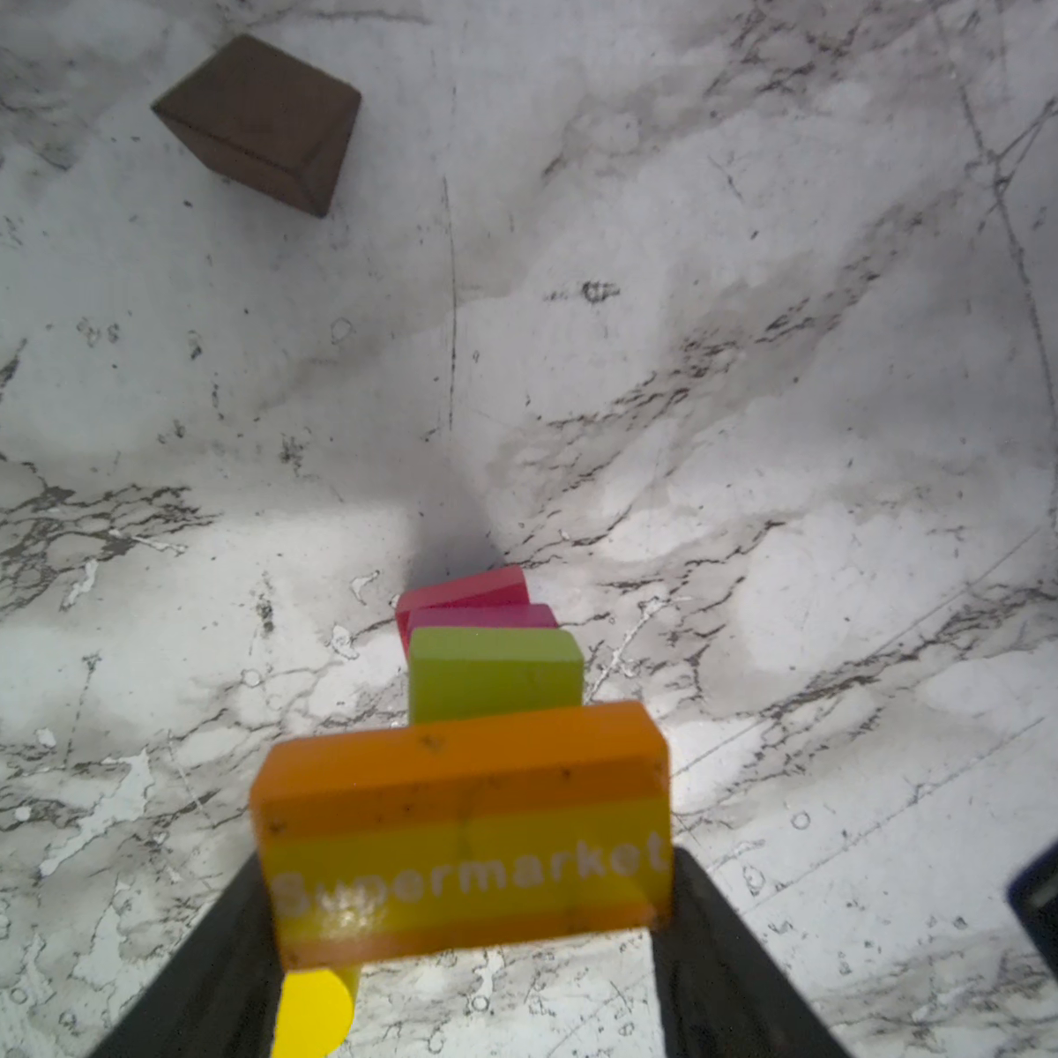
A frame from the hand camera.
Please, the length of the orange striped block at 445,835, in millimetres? Approximately 56 millimetres
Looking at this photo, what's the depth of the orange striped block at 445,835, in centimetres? Approximately 8.1 centimetres
